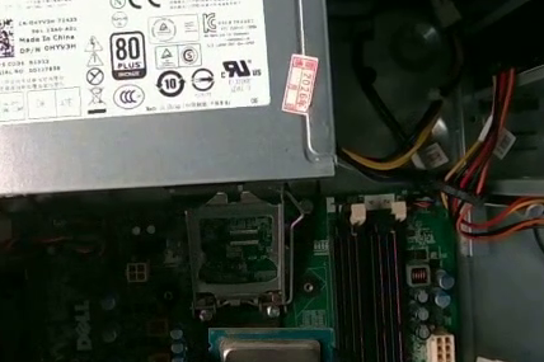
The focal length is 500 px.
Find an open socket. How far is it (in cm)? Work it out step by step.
Pixel: (238, 249)
Opposite edges: (190, 256), (291, 252)
Size in the image = √((291 - 190)² + (256 - 252)²) = 101 px
Real size ≈ 5.4 cm
Depth = focal length · real size / size in the image = 500 · 5.4 / 101 = 26.7 cm
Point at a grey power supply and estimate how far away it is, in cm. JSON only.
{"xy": [84, 149], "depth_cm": 12.8}
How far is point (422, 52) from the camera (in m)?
0.28
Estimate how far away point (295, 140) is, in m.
0.13
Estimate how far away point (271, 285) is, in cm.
26.2
